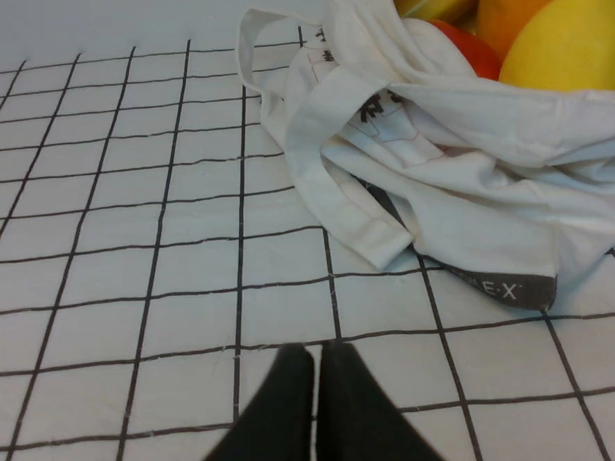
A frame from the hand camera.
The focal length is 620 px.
Pick the nearer of the spot at pixel x=27, y=132 and the spot at pixel x=609, y=250. Use a full sentence. In the depth comparison of the spot at pixel x=27, y=132 and the spot at pixel x=609, y=250, the closer one is the spot at pixel x=609, y=250.
What's the range from the camera to the spot at pixel x=306, y=243 in m? Use a full sentence. The spot at pixel x=306, y=243 is at a depth of 0.366 meters.
Estimate how far from the lens the spot at pixel x=39, y=183 is. [m] Use a full sentence. The spot at pixel x=39, y=183 has a depth from the camera of 0.427 meters.
Is the spot at pixel x=45, y=446 at less than 0.4 meters from the camera? Yes.
Estimate the distance between the camera and the spot at pixel x=61, y=140. [m] Use a full sentence. The estimated depth of the spot at pixel x=61, y=140 from the camera is 0.464 meters.
So how far away from us is the spot at pixel x=586, y=302 in this picture in m? Use a full sentence. The camera sees the spot at pixel x=586, y=302 at a depth of 0.319 meters.
